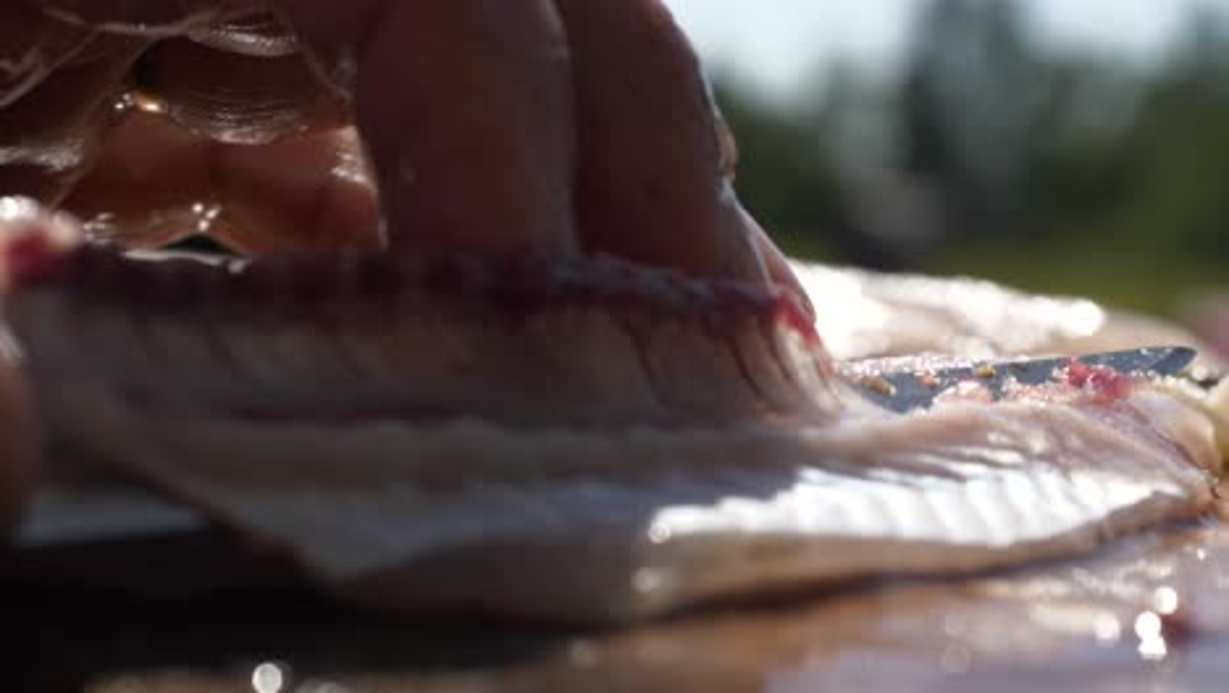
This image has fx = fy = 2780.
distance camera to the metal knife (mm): 364
